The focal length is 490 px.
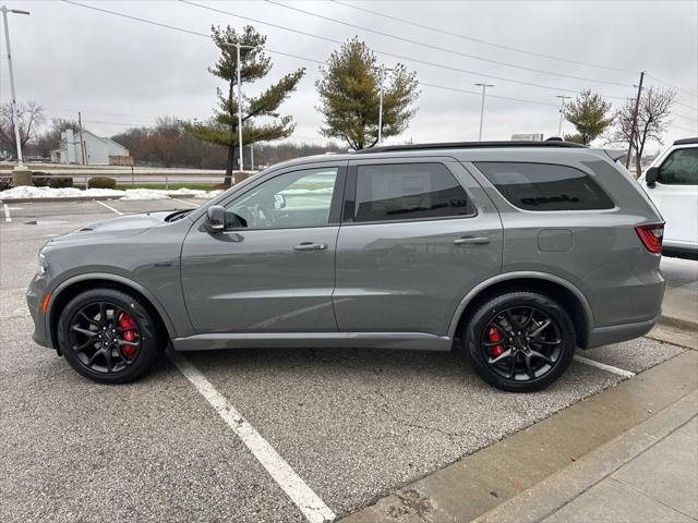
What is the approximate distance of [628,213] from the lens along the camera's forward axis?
341 cm

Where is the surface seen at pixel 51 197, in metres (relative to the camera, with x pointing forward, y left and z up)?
(20.69, 12.62, 2.71)

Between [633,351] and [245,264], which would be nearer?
[245,264]

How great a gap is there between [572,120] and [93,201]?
140ft

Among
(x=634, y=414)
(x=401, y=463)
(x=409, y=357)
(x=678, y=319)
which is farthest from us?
(x=678, y=319)

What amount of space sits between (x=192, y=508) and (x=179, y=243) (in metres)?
1.78

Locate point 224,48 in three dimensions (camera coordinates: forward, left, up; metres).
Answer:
(30.00, 7.69, 13.12)

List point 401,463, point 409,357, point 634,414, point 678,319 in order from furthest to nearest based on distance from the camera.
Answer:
point 678,319 > point 409,357 > point 634,414 > point 401,463

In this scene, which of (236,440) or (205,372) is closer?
(236,440)

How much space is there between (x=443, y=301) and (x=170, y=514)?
2103mm

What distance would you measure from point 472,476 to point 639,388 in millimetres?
1923

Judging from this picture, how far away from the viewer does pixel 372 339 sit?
356cm

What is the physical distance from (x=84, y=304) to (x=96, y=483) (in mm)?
1430

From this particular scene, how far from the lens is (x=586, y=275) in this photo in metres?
3.40

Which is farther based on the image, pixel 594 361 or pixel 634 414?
pixel 594 361

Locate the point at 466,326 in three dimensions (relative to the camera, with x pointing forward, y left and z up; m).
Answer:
(3.56, -0.86, -0.47)

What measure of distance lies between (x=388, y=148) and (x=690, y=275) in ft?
20.3

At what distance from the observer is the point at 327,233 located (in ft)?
11.3

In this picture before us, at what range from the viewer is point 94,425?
10.2ft

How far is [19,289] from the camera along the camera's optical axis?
21.1ft

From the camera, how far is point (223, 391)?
3559 mm

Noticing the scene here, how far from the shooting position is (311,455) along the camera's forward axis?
2812mm

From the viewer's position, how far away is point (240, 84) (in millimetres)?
28469
